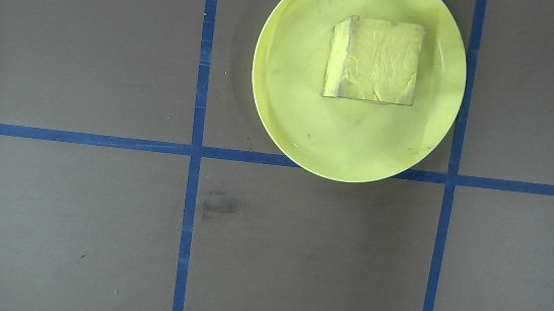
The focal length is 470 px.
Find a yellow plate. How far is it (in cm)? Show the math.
Pixel: (352, 141)
Edges: (253, 72), (465, 72)
Size in the image = 465 - 253 = 212 px
Actual size ≈ 18.4 cm
Distance = focal length · actual size / size in the image = 470 · 18.4 / 212 = 40.8 cm
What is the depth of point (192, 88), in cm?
41.5
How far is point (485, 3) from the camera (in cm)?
41.3
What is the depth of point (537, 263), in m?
0.448
